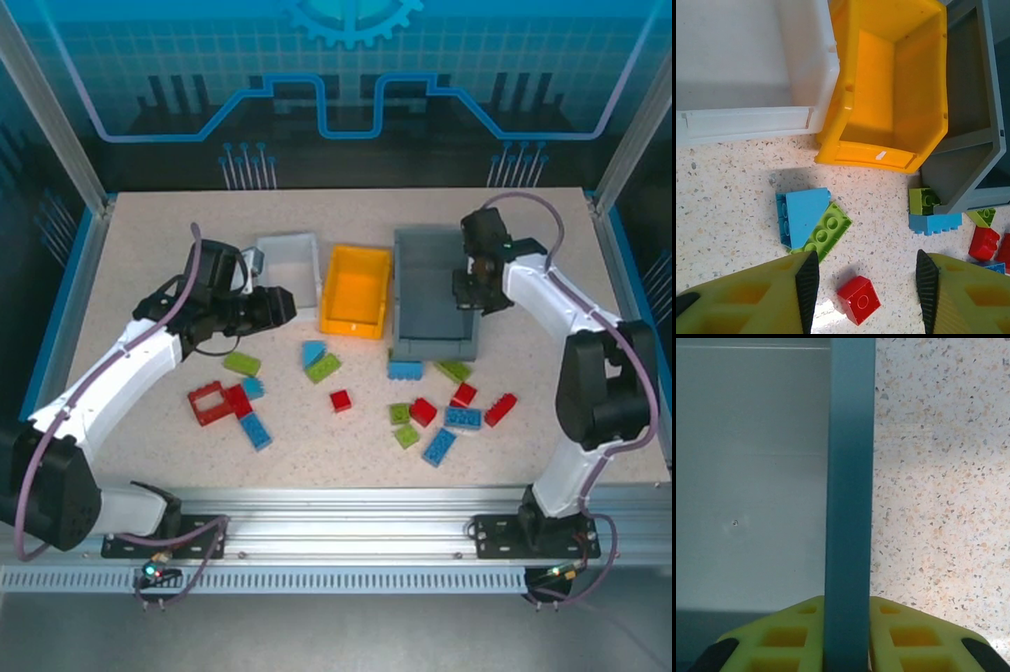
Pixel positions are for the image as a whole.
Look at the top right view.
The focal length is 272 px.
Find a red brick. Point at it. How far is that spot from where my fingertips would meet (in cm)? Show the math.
Where the fingertips would meet: pixel (868, 266), depth ≈ 9.3 cm
Red brick: pixel (859, 300), depth ≈ 26.4 cm
Ahead = object depth - fingertip depth = 26.4 - 9.3 = 17.1 cm
Right of the fingertips ≈ -0.6 cm
Down from the fingertips ≈ 9.7 cm
Total distance = sqrt(ahead^2 + right^2 + down^2) = sqrt(17.1^2 + (-0.6)^2 + 9.7^2) = 19.7 cm
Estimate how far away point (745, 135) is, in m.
0.208
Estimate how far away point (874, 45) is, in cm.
32.5
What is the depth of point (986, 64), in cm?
25.6
